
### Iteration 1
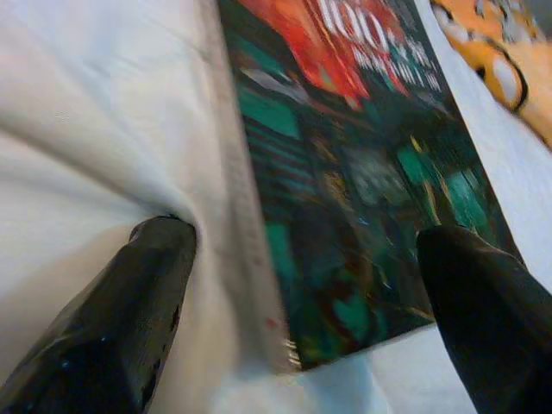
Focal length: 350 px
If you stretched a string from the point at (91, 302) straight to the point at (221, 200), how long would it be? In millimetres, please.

About 52 millimeters

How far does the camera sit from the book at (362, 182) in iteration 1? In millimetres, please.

About 129 millimeters


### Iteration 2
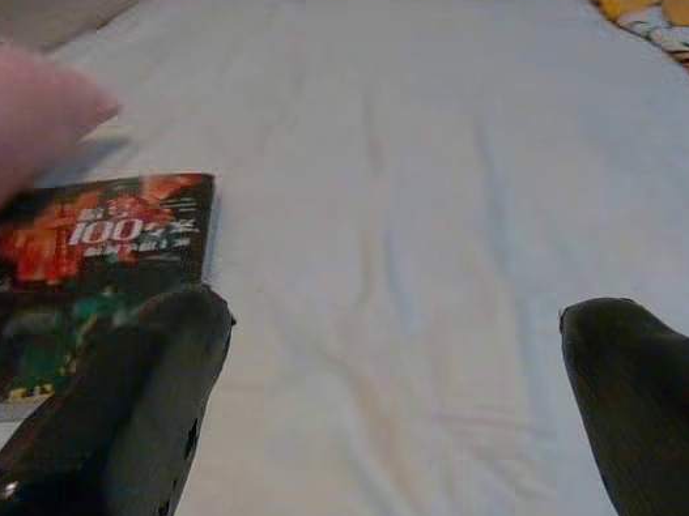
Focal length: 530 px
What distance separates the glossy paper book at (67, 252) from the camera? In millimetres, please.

About 331 millimeters

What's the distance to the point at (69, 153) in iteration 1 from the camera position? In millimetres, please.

About 84 millimeters

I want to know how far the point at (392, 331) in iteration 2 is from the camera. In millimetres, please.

About 286 millimeters

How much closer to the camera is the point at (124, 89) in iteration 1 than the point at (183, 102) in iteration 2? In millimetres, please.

434 millimeters

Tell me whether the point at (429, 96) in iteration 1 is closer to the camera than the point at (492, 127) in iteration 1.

Yes

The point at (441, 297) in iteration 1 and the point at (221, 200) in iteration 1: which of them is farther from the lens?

The point at (221, 200) in iteration 1

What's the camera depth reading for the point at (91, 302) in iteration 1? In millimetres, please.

About 61 millimeters

